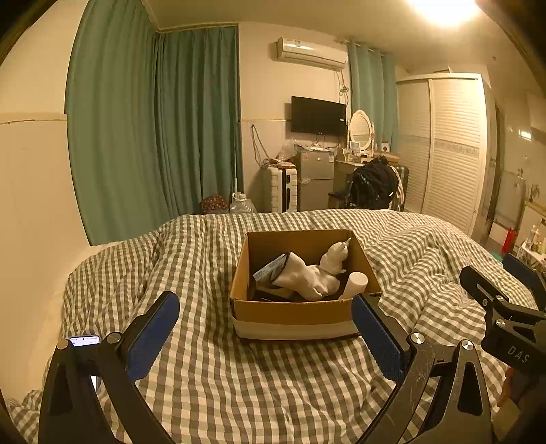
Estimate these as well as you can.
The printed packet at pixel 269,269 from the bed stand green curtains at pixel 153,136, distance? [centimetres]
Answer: Roughly 216.3 centimeters.
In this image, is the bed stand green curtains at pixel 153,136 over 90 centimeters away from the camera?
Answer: Yes.
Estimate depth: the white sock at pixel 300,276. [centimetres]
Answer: Roughly 35.9 centimeters.
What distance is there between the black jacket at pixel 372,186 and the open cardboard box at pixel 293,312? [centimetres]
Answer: Roughly 144.0 centimeters.
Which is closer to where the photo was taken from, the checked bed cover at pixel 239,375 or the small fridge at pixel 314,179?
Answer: The checked bed cover.
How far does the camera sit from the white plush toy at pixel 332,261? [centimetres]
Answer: Roughly 38.2 centimeters.
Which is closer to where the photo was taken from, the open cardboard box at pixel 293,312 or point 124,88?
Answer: The open cardboard box at pixel 293,312.
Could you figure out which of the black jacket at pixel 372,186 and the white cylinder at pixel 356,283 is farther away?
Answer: The black jacket.
